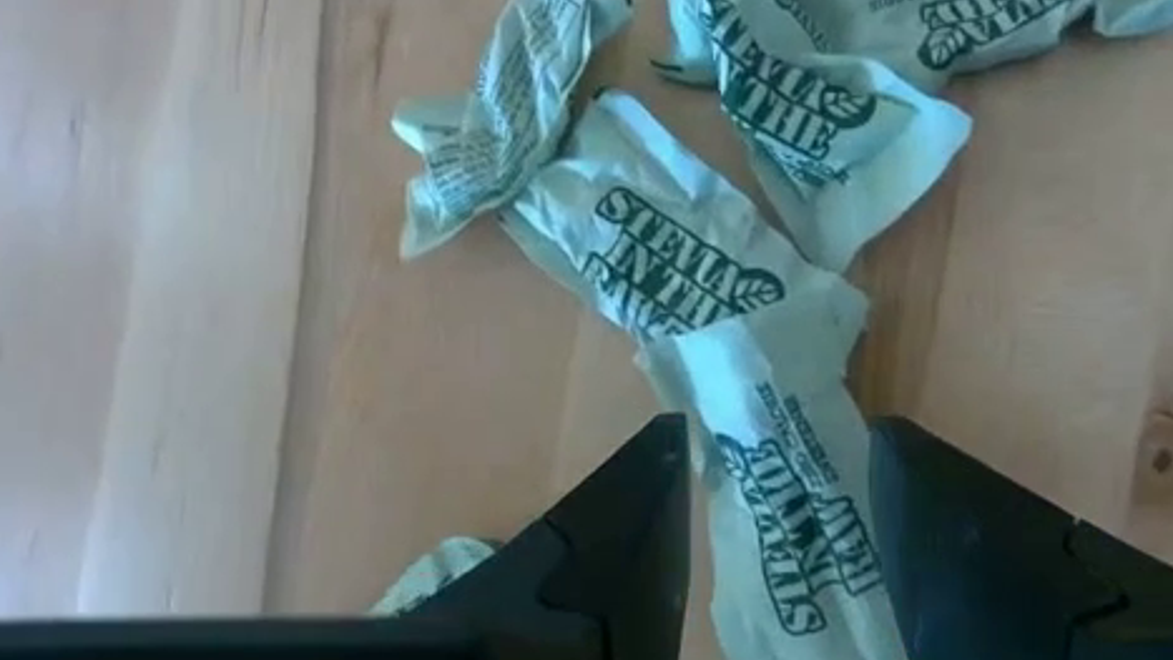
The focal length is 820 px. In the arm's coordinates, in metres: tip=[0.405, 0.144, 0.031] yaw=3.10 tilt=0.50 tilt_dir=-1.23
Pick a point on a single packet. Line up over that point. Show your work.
Single packet: at (777, 488)
Where the gripper would land: (789, 447)
Offset right in the image ~ -0.003 m
Offset up in the image ~ -0.006 m
Image right, in the arm's axes = (cos(yaw), sin(yaw)) = (cos(3.10), sin(3.10)) = (-0.999, 0.042)
Image up, in the arm's axes = (-sin(yaw), cos(yaw)) = (-0.042, -0.999)
Move = offset right * image right + offset up * image up = -0.003 * (-0.999, 0.042) + (-0.006) * (-0.042, -0.999) = (0.003, 0.006) m
Target = tip + move = (0.405, 0.144) + (0.003, 0.006) = (0.408, 0.150) m
Distance to move = sqrt(0.003**2 + 0.006**2) = 0.007 m
Lined up already (within 0.02 m)? 0.007 < 0.02, so yes
